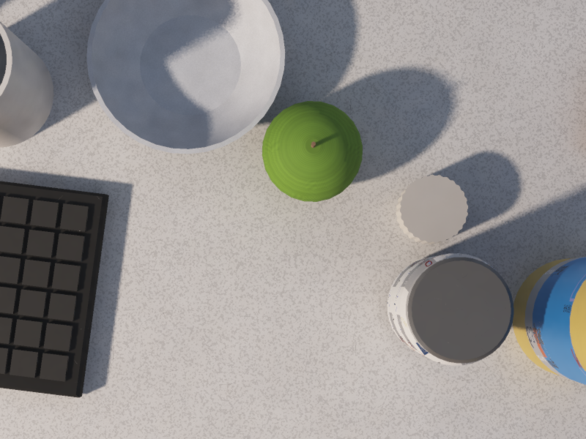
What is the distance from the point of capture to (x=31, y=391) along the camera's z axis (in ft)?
2.327

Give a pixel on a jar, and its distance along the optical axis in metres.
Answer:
(451, 308), 0.615 metres

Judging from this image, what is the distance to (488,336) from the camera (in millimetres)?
614

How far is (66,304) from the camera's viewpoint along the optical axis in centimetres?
70.8

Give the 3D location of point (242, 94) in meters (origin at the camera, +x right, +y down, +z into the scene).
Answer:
(-0.032, -0.080, 0.723)

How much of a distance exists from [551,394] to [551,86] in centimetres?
20.0

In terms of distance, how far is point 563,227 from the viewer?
0.728m

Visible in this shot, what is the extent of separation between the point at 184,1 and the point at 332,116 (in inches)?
5.15

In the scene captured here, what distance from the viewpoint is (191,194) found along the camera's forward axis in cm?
72.9

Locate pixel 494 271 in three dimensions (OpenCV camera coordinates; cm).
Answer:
(11.1, 2.8, 61.7)

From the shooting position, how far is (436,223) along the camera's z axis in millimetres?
701

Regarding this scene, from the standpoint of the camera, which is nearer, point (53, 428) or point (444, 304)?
point (444, 304)

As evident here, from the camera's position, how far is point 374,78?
73.3 centimetres

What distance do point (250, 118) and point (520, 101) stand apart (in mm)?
178

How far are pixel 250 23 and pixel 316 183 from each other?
119mm

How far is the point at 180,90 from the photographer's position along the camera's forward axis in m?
0.729

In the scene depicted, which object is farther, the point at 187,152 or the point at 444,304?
the point at 187,152
